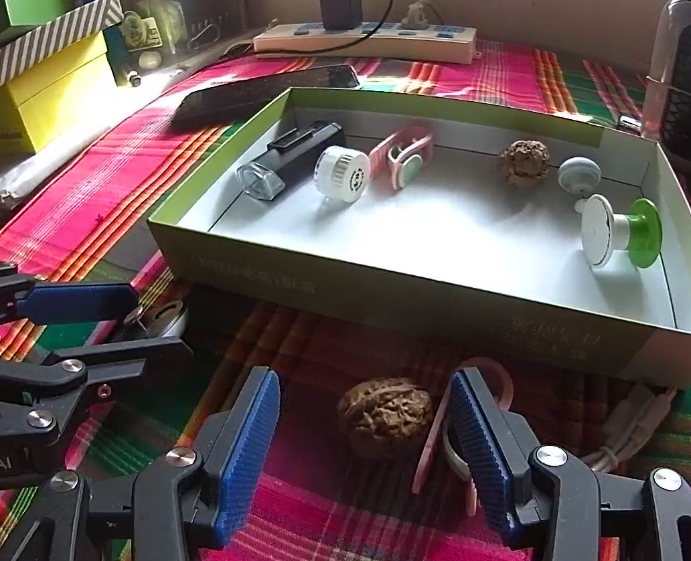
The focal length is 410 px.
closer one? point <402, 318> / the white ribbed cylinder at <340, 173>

Point <402, 318>

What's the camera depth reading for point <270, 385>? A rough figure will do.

11 centimeters

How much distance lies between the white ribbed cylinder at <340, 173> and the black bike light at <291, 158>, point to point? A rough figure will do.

4 centimeters

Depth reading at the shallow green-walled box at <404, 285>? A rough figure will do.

13 centimeters

